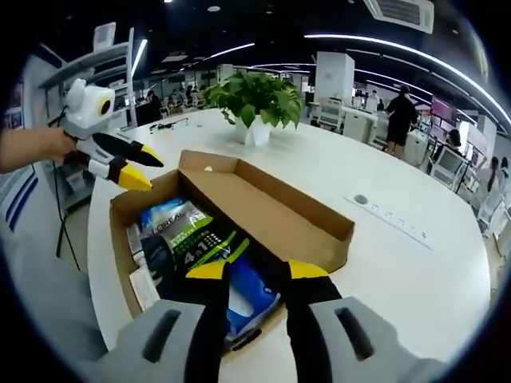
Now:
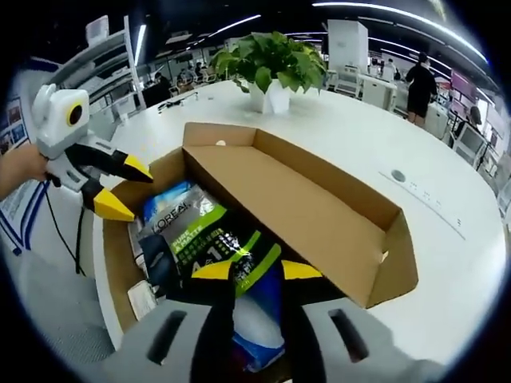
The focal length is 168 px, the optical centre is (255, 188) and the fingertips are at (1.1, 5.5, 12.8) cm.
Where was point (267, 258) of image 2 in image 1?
[239, 248]
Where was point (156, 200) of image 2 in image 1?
[152, 211]
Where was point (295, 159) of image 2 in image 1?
[267, 185]
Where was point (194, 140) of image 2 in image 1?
[188, 164]
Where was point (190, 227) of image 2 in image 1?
[184, 230]
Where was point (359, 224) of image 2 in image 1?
[316, 234]
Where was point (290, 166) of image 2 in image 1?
[263, 190]
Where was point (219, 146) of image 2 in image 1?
[207, 171]
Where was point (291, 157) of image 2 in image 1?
[265, 183]
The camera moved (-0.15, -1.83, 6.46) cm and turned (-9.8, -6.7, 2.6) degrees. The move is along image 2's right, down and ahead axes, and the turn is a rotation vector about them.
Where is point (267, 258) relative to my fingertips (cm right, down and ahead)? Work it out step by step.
Match in image 1: (239, 248)
Lens distortion: small
Without the rotation = (239, 248) rotated by (9.8, 6.7, -2.6) degrees = (261, 217)
Disparity in y = 217 - 258 = -41 px
Pixels from centre = 217 - 188 = 29 px
Depth = (focal length * move down - pixels from centre * move ahead) / disparity = (168 * (-1.83) - 29 * 6.46) / (-41) = (-307.44 - 187.34) / (-41) = -494.78 / (-41) = 12.1 cm
Right of the camera ≈ 0.9 cm
Down from the camera ≈ 5.3 cm
Offset = (right, down, depth) - fingertips = (0.9, 5.3, 12.1) - (1.1, 5.5, 12.8) = (-0.2, -0.2, -0.7) cm
Between the fingers? yes
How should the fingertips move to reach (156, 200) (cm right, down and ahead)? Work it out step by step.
Match in image 1: (152, 211)
Lens distortion: too large to triangulate
Depth ≈ 23.7 cm
Right of the camera ≈ -16.0 cm
Down from the camera ≈ 1.9 cm
Offset = (right, down, depth) - fingertips = (-16.0, 1.9, 23.7) - (1.1, 5.5, 12.8) = (-17.1, -3.6, 10.9) cm
Between the fingers? no
